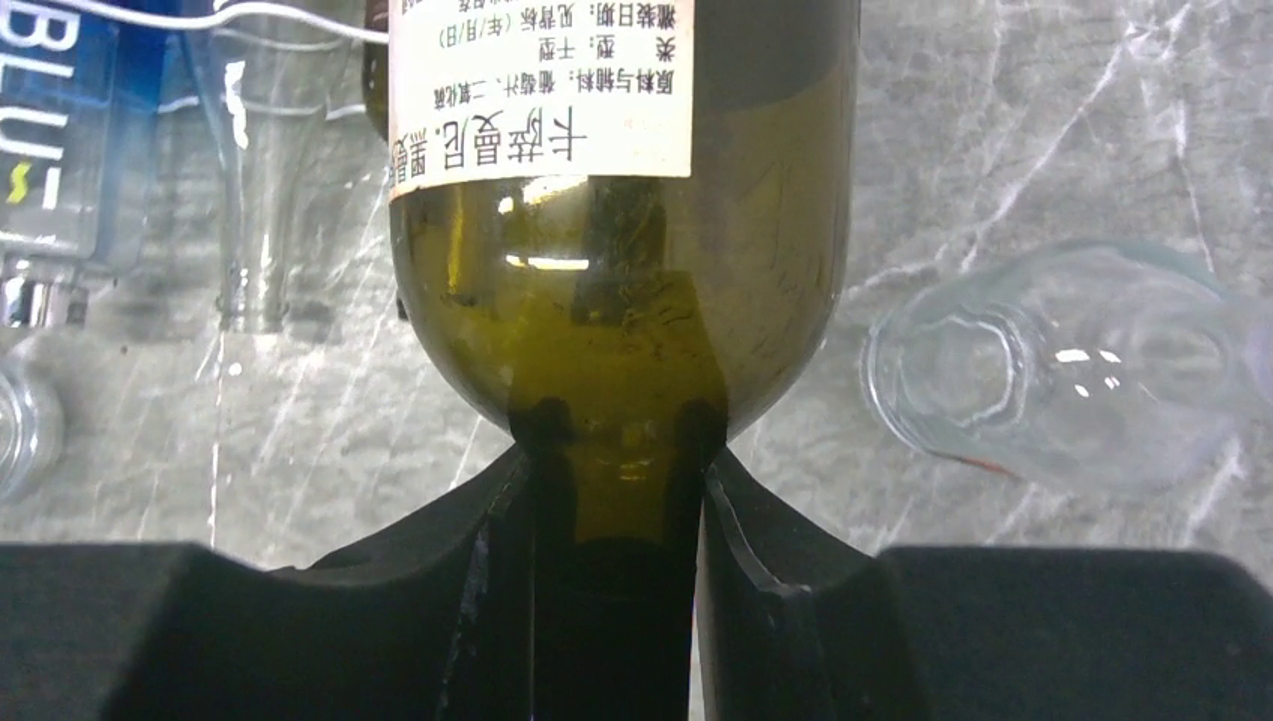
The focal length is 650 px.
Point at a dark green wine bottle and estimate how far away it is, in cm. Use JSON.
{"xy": [620, 299], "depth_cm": 9.7}
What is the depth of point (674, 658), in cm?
12.0
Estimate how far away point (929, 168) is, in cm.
36.6
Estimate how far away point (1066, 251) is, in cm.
36.1
